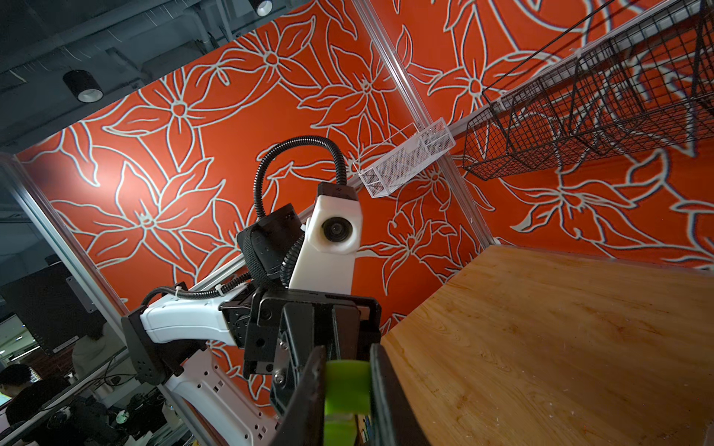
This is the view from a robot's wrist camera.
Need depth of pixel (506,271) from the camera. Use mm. 701
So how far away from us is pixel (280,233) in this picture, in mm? 266
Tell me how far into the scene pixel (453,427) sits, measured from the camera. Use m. 0.43
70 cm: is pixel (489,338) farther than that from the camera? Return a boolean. false
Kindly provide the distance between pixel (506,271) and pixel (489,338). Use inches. 9
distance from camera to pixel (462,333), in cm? 60
